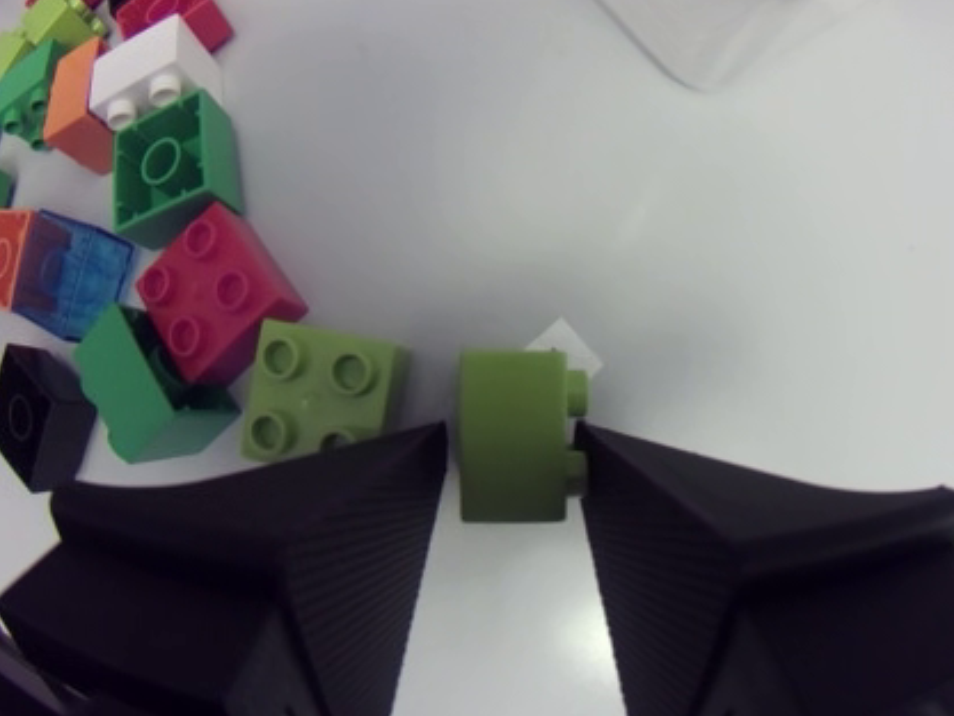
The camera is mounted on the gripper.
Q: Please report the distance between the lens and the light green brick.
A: 8.6 centimeters
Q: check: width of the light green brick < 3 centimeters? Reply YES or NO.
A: YES
